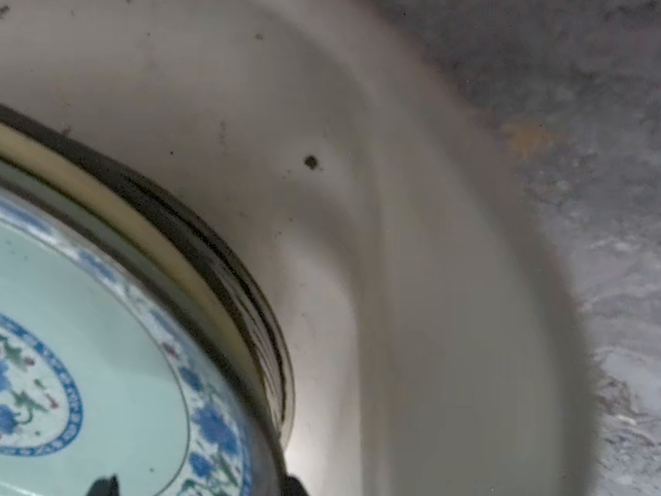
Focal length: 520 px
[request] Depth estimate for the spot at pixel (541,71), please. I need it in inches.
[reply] about 4.2 inches
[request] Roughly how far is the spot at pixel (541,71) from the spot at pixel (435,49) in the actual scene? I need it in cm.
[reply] about 1.9 centimeters
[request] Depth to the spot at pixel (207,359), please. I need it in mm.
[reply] about 84 millimeters
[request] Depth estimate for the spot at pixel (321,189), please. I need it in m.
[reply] about 0.117 meters
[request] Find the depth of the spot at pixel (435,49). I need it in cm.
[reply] about 10.4 centimeters
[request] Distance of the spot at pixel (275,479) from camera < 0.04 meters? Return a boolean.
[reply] false
